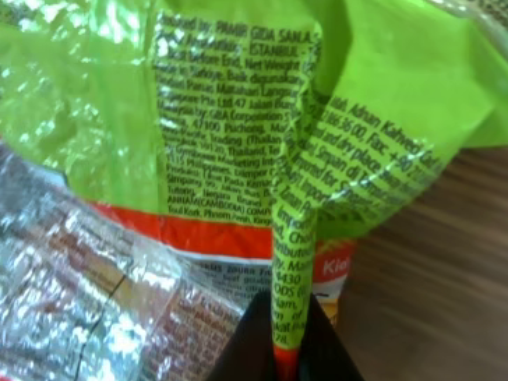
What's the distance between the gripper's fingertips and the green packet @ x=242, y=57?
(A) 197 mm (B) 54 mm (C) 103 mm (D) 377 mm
(B) 54 mm
